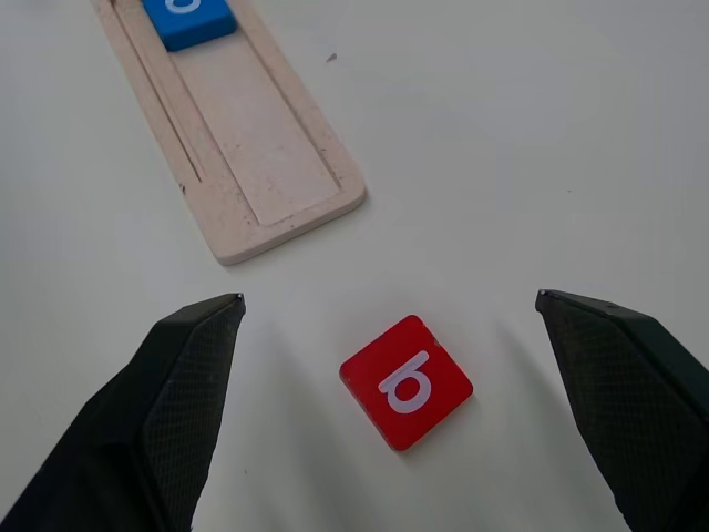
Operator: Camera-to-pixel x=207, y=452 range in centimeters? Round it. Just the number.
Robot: 8
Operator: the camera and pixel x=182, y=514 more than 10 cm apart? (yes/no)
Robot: No.
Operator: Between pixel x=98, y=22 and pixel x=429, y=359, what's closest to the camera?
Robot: pixel x=429, y=359
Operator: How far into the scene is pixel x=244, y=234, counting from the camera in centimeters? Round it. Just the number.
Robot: 14
